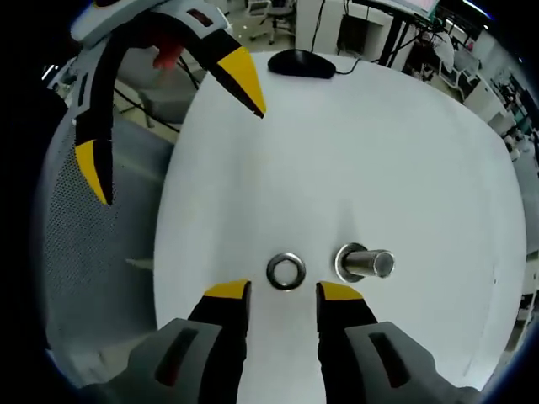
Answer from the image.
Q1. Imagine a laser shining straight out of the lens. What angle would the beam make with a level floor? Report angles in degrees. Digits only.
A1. 72

